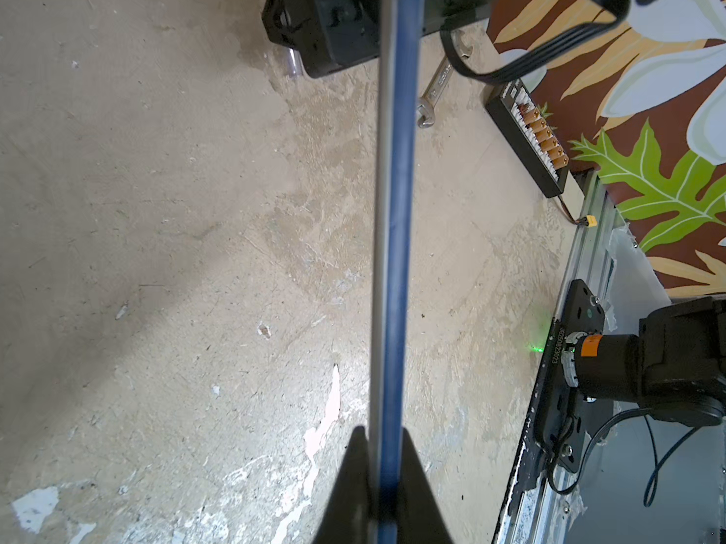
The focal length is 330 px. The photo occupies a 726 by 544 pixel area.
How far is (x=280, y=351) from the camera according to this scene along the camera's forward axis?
207 millimetres

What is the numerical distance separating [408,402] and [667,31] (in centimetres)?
48.2

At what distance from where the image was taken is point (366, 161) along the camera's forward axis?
266 mm

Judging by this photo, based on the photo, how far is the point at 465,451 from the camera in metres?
0.27

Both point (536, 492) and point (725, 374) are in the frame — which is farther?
point (536, 492)

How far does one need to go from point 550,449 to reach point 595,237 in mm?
297

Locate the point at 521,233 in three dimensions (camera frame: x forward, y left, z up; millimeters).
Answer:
(368, -182, 42)

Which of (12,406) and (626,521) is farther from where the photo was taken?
(626,521)

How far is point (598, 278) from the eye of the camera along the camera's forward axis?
44.8 cm

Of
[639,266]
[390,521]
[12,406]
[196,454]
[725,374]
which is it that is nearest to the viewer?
[390,521]

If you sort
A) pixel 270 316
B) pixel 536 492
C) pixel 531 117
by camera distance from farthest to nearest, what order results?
pixel 531 117 → pixel 536 492 → pixel 270 316

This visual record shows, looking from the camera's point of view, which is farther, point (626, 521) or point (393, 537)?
point (626, 521)

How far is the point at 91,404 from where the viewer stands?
0.523ft

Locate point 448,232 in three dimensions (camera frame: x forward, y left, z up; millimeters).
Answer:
(304, -80, 34)

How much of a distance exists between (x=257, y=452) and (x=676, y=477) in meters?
0.62

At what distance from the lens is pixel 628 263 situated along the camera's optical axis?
0.50 m

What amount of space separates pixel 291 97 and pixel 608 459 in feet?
1.62

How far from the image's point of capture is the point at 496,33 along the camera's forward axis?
1.487 ft

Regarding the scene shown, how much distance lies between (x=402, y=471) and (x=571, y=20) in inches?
21.02

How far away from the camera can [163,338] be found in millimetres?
178

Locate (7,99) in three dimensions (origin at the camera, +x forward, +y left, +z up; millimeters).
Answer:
(160, 166, 76)

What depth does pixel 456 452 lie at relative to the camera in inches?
10.56

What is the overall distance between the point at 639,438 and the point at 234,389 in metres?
0.53
